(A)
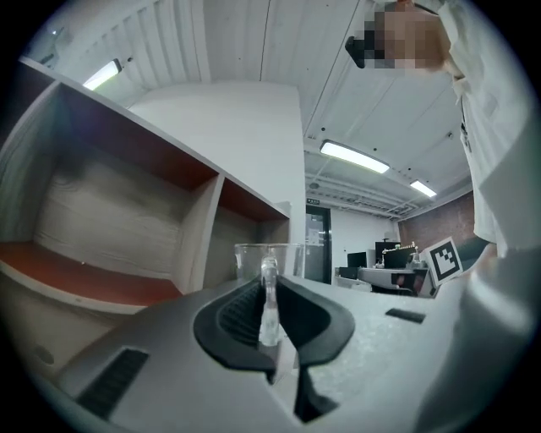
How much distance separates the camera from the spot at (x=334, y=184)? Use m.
2.58
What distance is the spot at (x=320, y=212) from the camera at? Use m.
3.63
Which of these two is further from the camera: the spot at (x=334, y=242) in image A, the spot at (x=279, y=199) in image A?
spot at (x=334, y=242) in image A
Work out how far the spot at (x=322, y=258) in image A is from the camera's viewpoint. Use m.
3.23
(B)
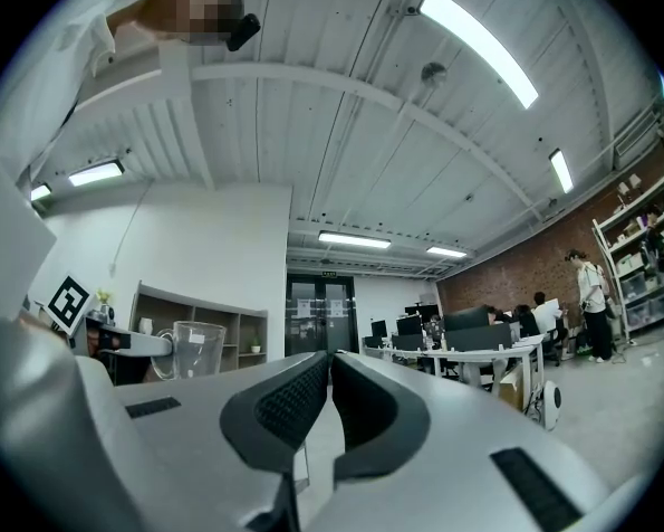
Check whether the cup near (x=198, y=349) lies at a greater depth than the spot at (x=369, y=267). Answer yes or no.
No.
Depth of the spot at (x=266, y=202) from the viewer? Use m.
1.82
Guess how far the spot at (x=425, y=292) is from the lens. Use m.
5.03
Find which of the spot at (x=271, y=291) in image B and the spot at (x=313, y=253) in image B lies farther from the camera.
spot at (x=313, y=253) in image B
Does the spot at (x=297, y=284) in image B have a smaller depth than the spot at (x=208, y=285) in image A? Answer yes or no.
No.
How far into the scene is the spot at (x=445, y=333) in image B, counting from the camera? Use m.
1.77
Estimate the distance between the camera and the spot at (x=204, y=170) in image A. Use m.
0.20
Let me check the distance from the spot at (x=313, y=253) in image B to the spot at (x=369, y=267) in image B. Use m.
1.84
